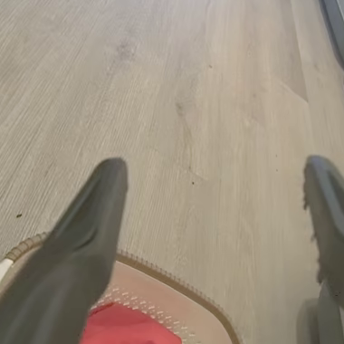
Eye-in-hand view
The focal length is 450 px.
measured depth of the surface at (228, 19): 145.2 cm
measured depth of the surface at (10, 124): 70.9 cm
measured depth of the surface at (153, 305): 56.6 cm
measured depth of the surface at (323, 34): 210.3 cm
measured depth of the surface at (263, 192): 103.9 cm
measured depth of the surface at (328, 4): 231.3 cm
